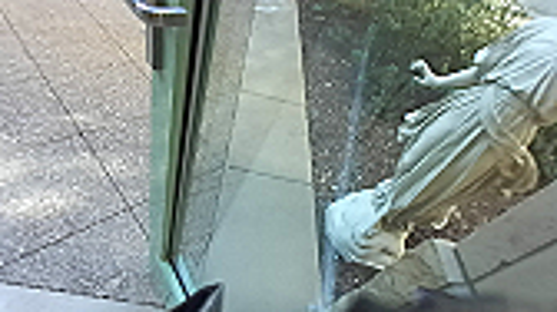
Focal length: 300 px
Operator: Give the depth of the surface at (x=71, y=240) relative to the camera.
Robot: about 3.9 ft
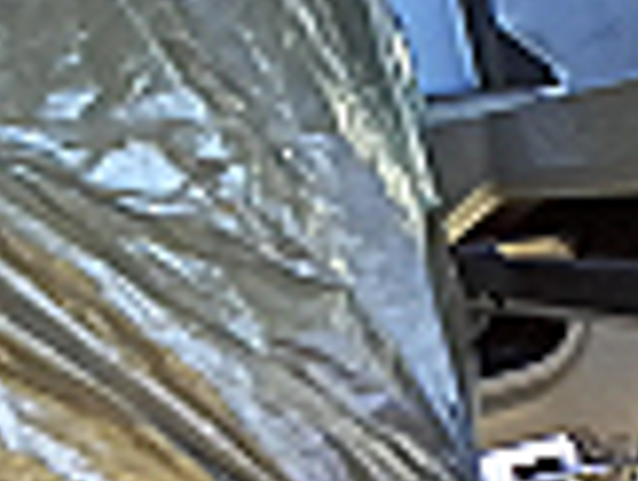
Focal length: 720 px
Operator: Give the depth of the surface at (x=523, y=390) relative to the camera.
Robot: about 1.6 ft
